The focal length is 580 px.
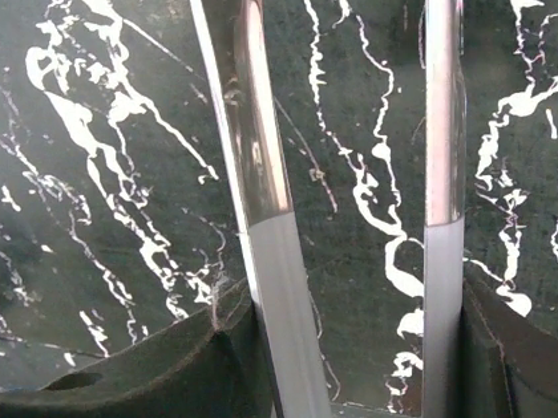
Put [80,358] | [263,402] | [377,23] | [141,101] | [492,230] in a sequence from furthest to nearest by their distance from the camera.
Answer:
1. [80,358]
2. [141,101]
3. [492,230]
4. [377,23]
5. [263,402]

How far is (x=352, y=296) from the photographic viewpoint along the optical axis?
0.276 meters

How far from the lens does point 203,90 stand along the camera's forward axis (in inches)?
9.27

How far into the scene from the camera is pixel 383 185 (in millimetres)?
227

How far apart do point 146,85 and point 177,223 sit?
7.4cm

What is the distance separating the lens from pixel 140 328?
371mm

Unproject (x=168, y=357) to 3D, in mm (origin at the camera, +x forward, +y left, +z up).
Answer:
(88, 15, -22)

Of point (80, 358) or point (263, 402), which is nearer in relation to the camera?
point (263, 402)

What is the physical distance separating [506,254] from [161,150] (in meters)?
0.155

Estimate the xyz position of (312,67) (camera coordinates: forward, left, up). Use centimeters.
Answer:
(20.8, -1.3, 5.1)

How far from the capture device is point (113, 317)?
1.233ft

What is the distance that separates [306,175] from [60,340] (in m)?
0.259

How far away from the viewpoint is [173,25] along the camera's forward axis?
222 mm

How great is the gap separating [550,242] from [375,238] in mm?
74

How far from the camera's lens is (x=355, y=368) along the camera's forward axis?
0.313 m

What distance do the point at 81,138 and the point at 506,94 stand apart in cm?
19.1

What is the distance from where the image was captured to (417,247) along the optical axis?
0.787 ft

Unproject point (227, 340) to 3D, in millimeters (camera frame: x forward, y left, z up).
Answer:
(95, 8, -21)

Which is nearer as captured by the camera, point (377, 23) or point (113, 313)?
point (377, 23)

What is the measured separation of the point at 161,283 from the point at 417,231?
158 mm

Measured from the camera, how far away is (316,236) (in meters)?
0.261

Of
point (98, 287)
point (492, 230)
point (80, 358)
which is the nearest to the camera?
point (492, 230)

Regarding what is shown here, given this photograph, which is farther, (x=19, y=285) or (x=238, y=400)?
(x=19, y=285)
